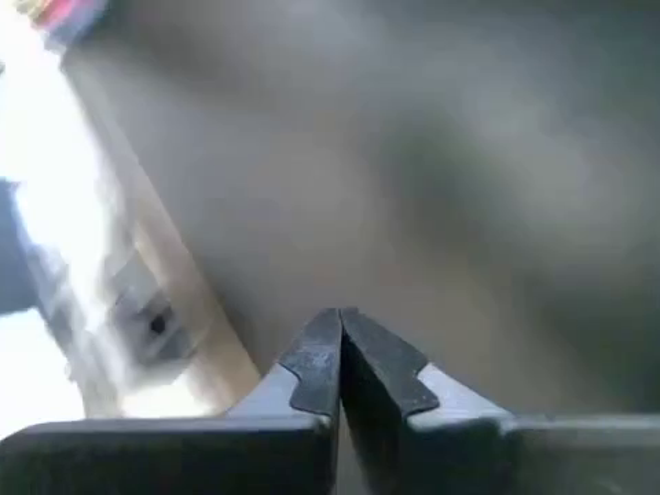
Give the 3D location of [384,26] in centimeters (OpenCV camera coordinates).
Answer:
(2.6, -10.9, 22.1)

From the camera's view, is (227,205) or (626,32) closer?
(626,32)

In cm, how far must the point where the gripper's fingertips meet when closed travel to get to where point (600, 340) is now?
11.6

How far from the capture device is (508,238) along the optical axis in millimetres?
189

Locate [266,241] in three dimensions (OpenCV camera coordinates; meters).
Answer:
(-0.038, -0.004, 0.263)

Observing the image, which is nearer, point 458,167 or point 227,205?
point 458,167

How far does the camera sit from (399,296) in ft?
0.708

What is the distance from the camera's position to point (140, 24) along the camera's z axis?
0.340 m

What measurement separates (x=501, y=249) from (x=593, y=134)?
5.4cm

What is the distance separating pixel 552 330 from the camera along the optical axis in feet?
0.590

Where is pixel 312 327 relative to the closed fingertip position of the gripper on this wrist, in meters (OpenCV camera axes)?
(-0.007, -0.002, -0.020)

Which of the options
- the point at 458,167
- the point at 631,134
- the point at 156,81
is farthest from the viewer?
the point at 156,81

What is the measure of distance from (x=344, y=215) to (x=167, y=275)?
5.38 inches

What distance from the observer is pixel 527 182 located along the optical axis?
0.609 feet

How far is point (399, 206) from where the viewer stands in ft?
0.709

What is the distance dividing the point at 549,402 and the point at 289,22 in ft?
0.760

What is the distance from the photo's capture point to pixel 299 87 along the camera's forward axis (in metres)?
0.251

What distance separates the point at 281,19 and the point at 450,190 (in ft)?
0.481

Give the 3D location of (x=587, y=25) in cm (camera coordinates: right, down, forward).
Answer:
(9.7, -8.4, 17.4)

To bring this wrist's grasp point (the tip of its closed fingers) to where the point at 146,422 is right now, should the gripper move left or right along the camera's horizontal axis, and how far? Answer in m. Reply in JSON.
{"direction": "left", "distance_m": 0.018}

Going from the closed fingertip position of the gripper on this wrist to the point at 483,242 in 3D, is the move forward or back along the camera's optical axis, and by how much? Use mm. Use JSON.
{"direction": "forward", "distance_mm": 85}

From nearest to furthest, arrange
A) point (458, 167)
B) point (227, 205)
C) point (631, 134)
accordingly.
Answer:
point (631, 134)
point (458, 167)
point (227, 205)

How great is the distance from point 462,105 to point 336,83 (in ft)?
0.232

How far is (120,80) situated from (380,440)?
37.8 cm

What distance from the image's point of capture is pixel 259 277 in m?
0.266

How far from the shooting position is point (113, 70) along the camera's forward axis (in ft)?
1.185

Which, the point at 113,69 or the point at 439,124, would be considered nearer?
the point at 439,124
